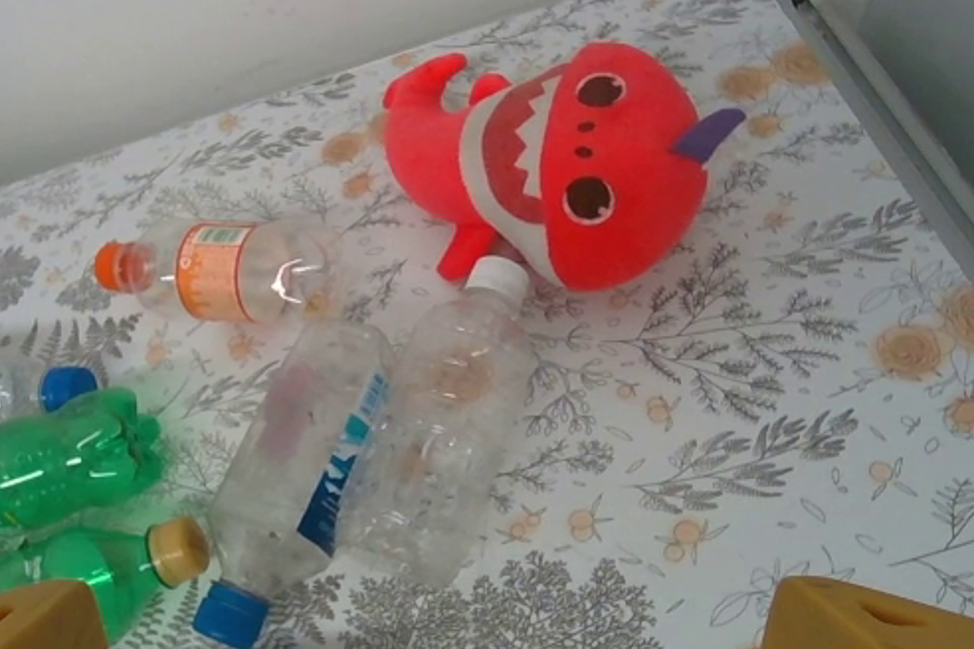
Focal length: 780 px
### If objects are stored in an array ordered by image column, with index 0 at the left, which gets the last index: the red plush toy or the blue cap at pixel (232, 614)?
the red plush toy

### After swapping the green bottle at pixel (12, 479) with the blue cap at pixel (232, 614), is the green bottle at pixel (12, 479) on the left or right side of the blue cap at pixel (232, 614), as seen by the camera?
right

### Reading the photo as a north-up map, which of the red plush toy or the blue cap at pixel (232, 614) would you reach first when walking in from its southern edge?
the blue cap

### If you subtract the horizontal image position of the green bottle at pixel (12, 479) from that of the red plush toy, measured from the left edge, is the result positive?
yes

